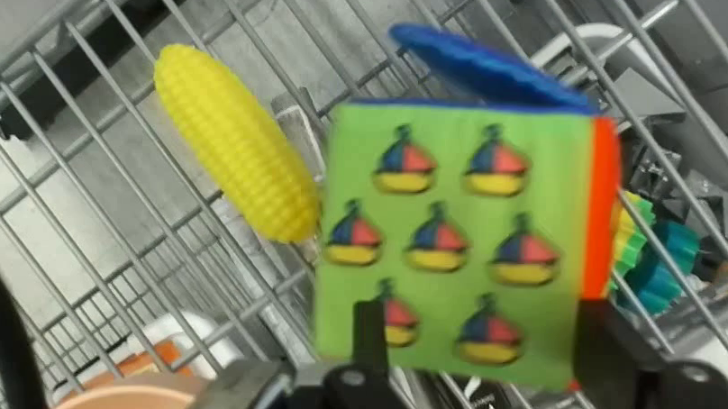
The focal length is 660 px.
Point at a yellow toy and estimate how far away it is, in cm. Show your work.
Location: (247, 155)
Endpoints: (167, 47), (307, 237)
Apparent size = sqrt((307 - 167)^2 + (237 - 47)^2) = 236 px
Physical size ≈ 9.3 cm
Depth = focal length * physical size / apparent size = 660 * 9.3 / 236 = 26.0 cm
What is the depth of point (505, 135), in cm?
17.0
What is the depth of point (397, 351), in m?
0.182
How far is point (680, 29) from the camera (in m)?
0.718
